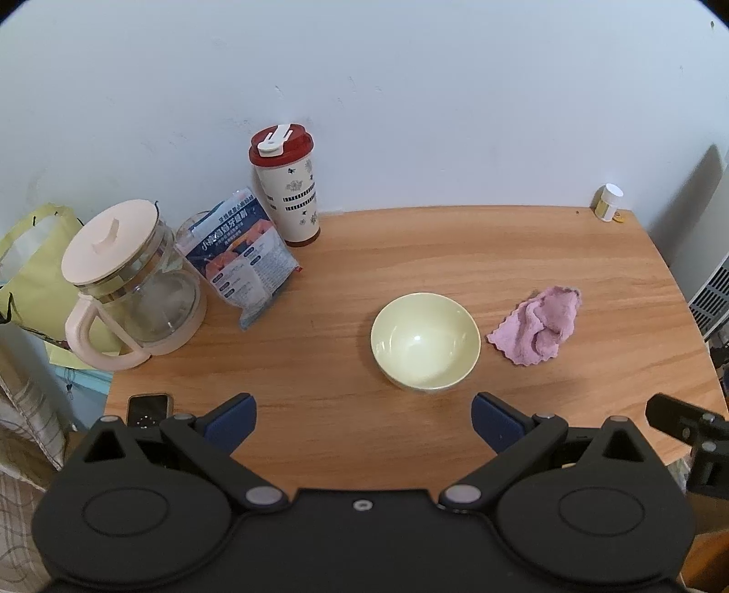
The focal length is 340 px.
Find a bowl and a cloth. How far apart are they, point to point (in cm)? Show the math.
Bowl: pixel (426, 340), depth ≈ 39.4 cm
Cloth: pixel (530, 336), depth ≈ 38.9 cm
Difference in the image plane ≈ 13.4 cm
Depth difference = 39.4 − 38.9 = 0.5 cm
Straight-line distance = √(difference in the image plane² + depth difference²) = √(13.4² + 0.5²) = 13.4 cm
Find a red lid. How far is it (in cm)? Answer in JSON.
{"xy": [300, 143], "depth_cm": 39.8}
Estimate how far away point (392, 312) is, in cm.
37.9
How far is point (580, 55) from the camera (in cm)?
30.8
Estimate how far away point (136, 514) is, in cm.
4.2
